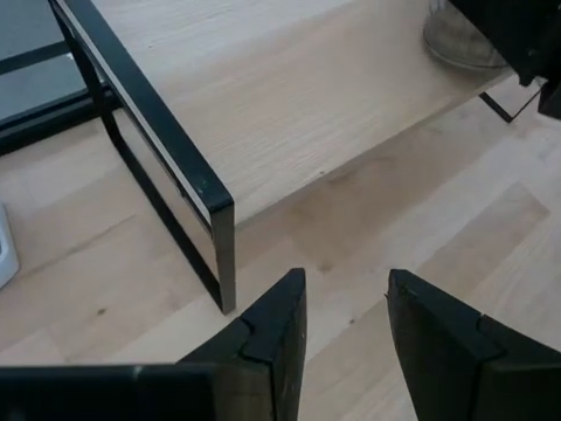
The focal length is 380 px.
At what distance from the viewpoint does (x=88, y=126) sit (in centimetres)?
37.8

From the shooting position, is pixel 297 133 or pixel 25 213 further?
pixel 25 213

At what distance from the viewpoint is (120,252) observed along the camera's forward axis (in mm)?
325

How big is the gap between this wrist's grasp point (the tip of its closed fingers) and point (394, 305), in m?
0.017

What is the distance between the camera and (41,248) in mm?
320

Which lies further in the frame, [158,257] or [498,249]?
[498,249]

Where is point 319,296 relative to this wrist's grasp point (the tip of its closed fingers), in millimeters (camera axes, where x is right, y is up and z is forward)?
(16, -54, 215)

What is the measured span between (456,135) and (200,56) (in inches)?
12.40

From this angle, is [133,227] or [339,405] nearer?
[339,405]

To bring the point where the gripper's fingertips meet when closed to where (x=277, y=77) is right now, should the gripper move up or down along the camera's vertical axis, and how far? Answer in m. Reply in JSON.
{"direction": "up", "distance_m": 0.102}

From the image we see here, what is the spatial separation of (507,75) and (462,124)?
175mm

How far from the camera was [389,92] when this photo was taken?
0.779ft

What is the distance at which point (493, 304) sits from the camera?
0.333 metres

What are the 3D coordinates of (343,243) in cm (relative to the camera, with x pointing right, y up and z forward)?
(5.8, -3.1, 34.7)

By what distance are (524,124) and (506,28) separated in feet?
1.014

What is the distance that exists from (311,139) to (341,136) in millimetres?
18

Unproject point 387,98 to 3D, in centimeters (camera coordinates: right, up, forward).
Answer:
(6.8, 7.0, 23.5)

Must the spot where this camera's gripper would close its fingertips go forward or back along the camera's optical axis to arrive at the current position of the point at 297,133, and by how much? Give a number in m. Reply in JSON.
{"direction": "forward", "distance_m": 0.107}

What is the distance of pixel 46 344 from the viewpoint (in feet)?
0.951

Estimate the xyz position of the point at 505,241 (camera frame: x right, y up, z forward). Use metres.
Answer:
(0.228, -0.031, 0.365)

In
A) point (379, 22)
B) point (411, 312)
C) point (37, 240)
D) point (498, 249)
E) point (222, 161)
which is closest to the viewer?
point (411, 312)

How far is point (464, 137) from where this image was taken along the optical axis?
0.423m

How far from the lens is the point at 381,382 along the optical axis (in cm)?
29.6

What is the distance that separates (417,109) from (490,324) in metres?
0.193

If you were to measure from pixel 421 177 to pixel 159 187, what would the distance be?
0.262 meters

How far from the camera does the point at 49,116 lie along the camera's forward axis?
1.187 ft

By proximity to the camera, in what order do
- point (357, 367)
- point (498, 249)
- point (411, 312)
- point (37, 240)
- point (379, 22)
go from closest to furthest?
point (411, 312), point (379, 22), point (357, 367), point (37, 240), point (498, 249)
